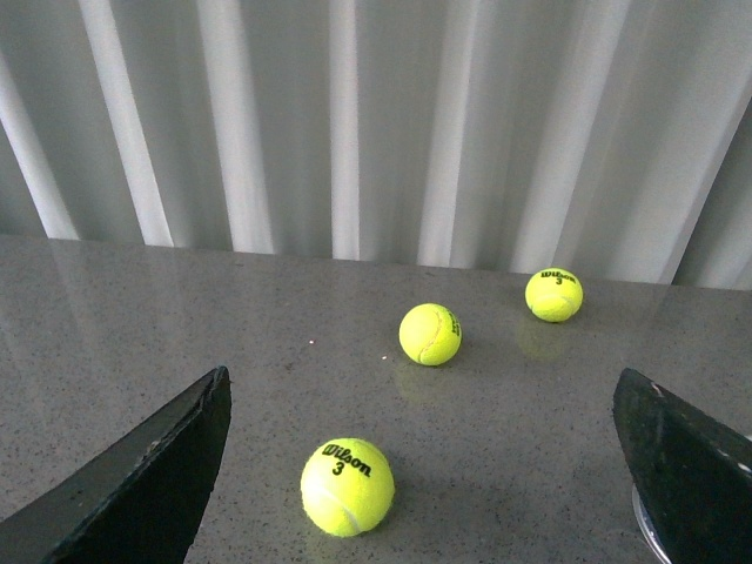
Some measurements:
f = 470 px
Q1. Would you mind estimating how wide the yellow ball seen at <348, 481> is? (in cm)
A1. About 6.6 centimeters.

